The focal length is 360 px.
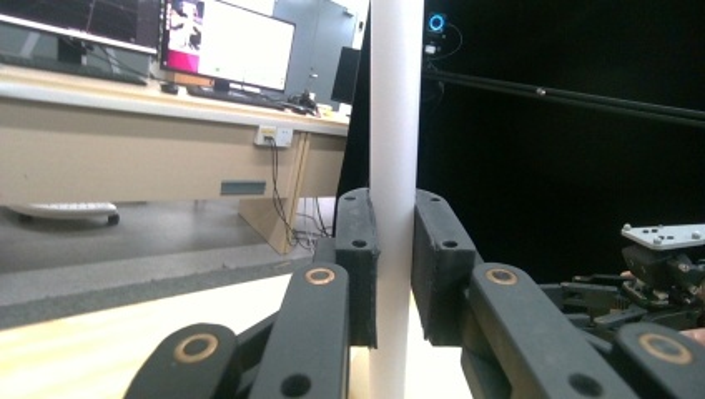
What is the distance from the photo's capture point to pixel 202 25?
64.81 inches

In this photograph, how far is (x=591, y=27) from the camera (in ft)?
3.67

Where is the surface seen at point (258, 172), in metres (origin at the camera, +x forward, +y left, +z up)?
(1.693, 0.442, 0.130)

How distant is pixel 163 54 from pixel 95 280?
3.274 ft

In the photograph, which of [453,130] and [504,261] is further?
[453,130]

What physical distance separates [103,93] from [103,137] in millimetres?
148

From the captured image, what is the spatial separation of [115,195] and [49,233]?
540 mm

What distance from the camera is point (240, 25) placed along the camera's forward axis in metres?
1.75

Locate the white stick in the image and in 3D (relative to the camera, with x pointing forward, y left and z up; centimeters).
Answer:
(394, 167), at (9.6, -1.1, 0.9)

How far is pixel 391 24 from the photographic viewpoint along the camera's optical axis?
8.8 centimetres

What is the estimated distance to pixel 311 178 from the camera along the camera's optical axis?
74.18 inches

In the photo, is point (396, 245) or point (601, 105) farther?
point (601, 105)

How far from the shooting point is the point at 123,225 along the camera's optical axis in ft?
5.92

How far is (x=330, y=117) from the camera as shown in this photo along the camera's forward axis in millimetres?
1978

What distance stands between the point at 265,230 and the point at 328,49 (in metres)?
4.00

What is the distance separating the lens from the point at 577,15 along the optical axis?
45.19 inches

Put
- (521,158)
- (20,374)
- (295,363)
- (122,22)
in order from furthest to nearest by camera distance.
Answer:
1. (122,22)
2. (521,158)
3. (20,374)
4. (295,363)

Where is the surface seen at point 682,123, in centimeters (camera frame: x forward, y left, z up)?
(95.3, -87.7, 20.2)
